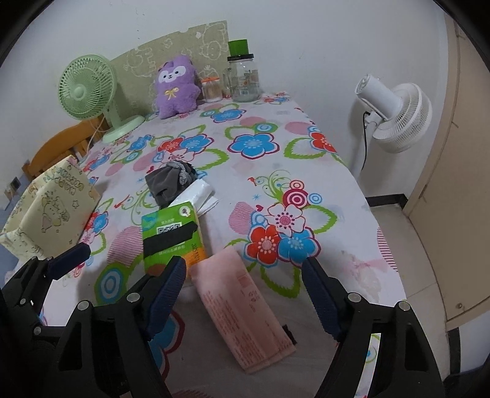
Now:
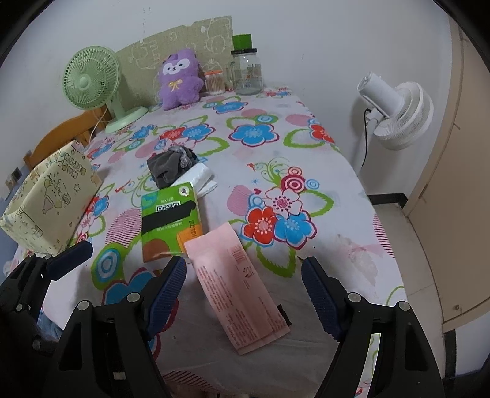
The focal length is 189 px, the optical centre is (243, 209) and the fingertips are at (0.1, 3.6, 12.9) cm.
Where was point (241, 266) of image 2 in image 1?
[246, 290]
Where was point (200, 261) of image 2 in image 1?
[205, 286]
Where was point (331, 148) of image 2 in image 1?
[333, 159]
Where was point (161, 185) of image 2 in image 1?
[161, 203]
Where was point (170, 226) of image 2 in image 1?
[172, 249]
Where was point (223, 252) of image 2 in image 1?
[227, 276]
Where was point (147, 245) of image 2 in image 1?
[150, 269]
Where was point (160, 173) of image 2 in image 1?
[159, 191]
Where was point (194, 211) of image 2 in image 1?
[195, 233]
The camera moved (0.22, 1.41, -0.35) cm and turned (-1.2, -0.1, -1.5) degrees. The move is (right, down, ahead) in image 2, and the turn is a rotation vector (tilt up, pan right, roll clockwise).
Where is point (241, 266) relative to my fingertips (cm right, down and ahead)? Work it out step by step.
Same point in image 1: (246, 290)
Lens distortion: too large to triangulate
Estimated depth: about 11.1 cm
Right of the camera = (x - centre x) * depth / focal length = (241 - 243) * 11.1 / 189 = -0.1 cm
Down from the camera = (y - centre y) * depth / focal length = (266 - 209) * 11.1 / 189 = 3.3 cm
From the fingertips = (right, down, depth) - fingertips = (-0.1, 3.3, 11.1) - (0.1, 3.6, 12.9) = (-0.2, -0.3, -1.8) cm
Would closing now pinch that exact spot? yes
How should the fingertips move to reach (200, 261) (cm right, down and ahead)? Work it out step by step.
Same point in image 1: (205, 286)
Lens distortion: too large to triangulate
Estimated depth: about 11.5 cm
Right of the camera: about -2.8 cm
Down from the camera: about 3.3 cm
From the fingertips = (right, down, depth) - fingertips = (-2.8, 3.3, 11.5) - (0.1, 3.6, 12.9) = (-2.9, -0.3, -1.4) cm
Would closing now pinch that exact spot? maybe
